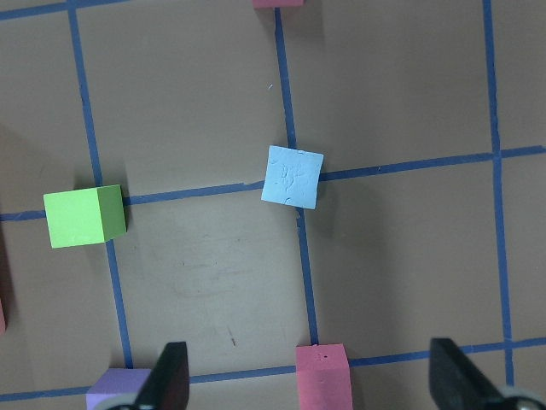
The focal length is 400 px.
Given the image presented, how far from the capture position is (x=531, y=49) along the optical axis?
1.500 ft

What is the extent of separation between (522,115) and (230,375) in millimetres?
478

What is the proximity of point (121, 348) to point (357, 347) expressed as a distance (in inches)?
11.89

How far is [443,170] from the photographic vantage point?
47.5 cm

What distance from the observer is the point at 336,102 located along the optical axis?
470mm

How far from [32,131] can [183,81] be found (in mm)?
196

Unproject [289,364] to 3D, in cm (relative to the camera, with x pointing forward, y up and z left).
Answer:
(50.5, -20.1, -1.8)

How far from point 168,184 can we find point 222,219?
0.259ft

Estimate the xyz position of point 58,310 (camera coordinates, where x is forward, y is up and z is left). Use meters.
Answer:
(0.505, -0.133, 0.277)

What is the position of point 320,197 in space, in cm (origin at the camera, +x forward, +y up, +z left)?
(48.2, 1.1, -5.5)

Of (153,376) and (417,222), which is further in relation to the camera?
(417,222)

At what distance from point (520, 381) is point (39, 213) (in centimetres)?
64.2

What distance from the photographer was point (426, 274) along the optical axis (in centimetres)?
48.9

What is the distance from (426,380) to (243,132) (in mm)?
387

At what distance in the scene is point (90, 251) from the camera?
19.51 inches

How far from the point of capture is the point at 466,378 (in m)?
0.112

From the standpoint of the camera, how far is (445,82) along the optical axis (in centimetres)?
46.4

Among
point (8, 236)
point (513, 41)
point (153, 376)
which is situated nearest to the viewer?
point (153, 376)

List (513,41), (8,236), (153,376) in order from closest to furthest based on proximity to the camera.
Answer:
(153,376) < (513,41) < (8,236)

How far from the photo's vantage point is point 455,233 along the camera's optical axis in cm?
48.2

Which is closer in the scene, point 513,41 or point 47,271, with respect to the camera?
point 513,41

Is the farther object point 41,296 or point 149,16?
point 41,296

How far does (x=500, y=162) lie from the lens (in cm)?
47.2
